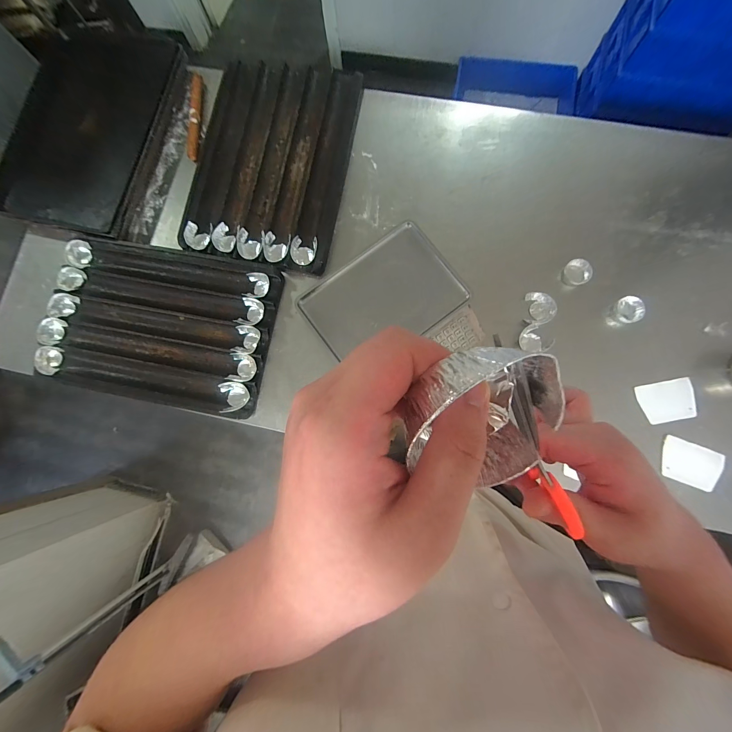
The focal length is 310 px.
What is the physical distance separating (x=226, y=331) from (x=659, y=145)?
120.6cm

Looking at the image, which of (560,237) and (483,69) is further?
(483,69)

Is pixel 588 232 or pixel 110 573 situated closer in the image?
pixel 588 232

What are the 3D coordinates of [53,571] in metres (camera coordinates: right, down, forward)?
(-1.048, 0.690, 1.050)

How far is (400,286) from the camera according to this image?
0.728m

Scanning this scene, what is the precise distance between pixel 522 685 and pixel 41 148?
4.816ft

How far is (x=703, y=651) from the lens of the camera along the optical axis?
255mm

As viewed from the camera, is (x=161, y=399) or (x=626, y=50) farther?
(x=626, y=50)

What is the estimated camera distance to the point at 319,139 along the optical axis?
883 mm

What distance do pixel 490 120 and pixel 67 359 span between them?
1.335m

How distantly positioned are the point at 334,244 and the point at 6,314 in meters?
0.946

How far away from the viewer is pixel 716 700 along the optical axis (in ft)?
0.588

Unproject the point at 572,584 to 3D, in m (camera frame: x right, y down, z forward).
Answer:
(0.169, 0.179, 0.256)

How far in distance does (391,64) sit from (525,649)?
7.728ft

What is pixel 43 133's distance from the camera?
34.77 inches

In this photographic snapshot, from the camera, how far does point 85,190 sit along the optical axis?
0.876 m

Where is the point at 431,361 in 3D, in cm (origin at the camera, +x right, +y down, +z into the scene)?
(2.7, -0.2, 12.7)

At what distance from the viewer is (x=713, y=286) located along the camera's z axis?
2.705 ft

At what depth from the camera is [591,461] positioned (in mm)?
211

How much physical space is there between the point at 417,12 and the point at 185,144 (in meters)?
1.572

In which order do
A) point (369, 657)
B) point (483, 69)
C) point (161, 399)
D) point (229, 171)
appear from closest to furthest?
point (369, 657)
point (161, 399)
point (229, 171)
point (483, 69)

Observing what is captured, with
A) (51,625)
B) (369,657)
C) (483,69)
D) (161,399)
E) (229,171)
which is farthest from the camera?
(483,69)

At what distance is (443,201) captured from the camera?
881 mm
